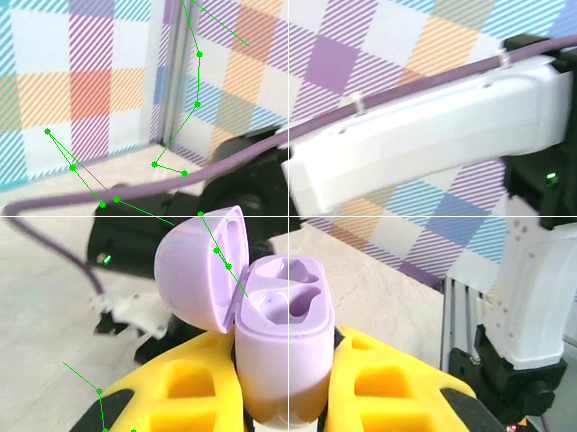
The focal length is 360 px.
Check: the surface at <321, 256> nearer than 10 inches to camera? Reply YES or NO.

NO

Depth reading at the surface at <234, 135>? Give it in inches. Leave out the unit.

32.8

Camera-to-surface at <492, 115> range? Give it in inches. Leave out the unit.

8.7

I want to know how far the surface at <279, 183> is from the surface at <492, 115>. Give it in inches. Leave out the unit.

5.5

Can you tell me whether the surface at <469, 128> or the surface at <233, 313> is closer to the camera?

surface at <233, 313>

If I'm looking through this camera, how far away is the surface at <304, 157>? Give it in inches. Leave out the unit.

8.9

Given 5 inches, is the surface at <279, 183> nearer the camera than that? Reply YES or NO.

NO

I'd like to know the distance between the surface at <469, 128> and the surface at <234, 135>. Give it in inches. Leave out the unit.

26.2

